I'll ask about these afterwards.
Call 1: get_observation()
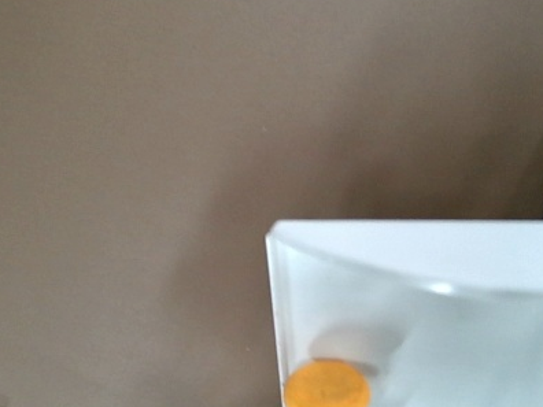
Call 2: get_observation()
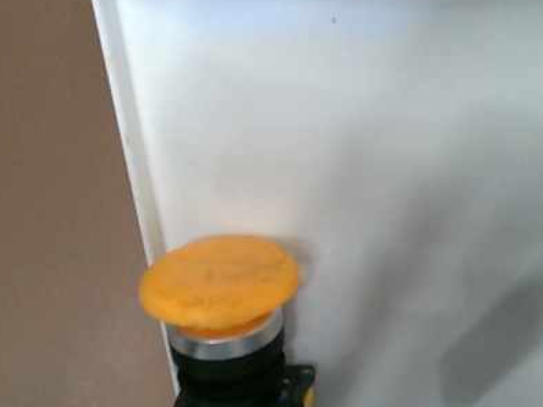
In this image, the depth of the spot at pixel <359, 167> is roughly 13.4 centimetres.
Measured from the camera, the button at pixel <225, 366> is 13.3 centimetres away.
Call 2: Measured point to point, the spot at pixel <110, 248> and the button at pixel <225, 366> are 28.7 centimetres apart.
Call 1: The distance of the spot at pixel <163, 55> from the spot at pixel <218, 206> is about 12.9 centimetres.
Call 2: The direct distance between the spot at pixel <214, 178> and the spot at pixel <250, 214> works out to 1.3 centimetres.
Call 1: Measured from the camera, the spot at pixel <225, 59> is 41.8 centimetres away.
